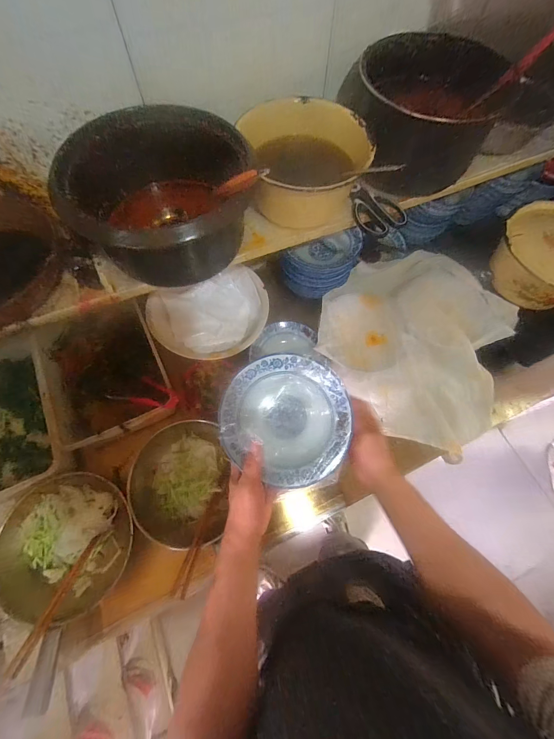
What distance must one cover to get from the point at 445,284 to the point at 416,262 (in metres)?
0.097

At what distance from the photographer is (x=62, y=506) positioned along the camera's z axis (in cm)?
56.4

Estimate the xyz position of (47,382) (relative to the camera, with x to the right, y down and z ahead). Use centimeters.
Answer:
(-43.6, 2.5, 60.0)

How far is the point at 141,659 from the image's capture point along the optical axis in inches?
38.50

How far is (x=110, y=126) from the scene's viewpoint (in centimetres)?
42.3

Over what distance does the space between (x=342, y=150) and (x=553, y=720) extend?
0.679 meters

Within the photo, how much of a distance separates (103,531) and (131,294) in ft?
1.398

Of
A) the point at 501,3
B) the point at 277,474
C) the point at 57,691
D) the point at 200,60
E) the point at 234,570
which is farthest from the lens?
the point at 57,691

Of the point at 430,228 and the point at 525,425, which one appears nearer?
the point at 430,228

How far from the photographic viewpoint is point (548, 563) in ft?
4.299

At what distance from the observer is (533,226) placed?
66.0 cm

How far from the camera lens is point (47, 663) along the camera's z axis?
45.9 centimetres

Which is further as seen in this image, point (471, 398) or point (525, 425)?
point (525, 425)

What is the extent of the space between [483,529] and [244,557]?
58.33 inches

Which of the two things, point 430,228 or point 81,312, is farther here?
point 430,228

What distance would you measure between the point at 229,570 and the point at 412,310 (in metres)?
0.600

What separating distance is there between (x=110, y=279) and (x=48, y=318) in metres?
0.101

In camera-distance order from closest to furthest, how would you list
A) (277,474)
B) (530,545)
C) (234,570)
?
(234,570), (277,474), (530,545)

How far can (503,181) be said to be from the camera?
29.61 inches

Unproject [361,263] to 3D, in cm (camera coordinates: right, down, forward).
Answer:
(21.4, -26.6, 79.6)

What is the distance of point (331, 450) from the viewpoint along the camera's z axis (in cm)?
41.4

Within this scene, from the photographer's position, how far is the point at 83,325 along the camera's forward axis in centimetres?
69.8

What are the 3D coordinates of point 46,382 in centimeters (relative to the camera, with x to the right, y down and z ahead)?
(-43.6, 2.5, 59.9)
